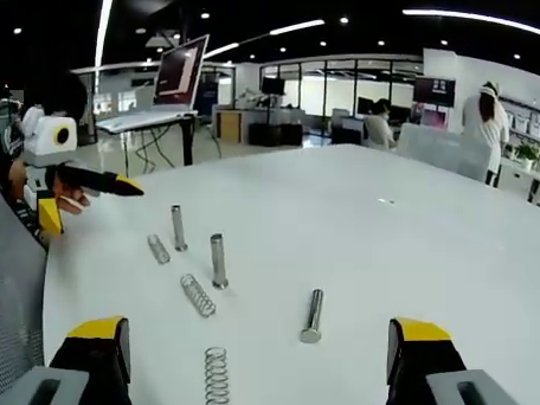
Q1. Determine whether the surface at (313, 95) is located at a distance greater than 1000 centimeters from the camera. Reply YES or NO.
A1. NO

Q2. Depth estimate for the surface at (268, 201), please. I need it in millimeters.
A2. 438 millimeters

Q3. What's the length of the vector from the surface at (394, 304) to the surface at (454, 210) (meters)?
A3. 0.363 meters

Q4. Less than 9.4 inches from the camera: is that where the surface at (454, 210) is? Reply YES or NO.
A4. NO

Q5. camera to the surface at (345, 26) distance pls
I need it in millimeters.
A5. 3628 millimeters

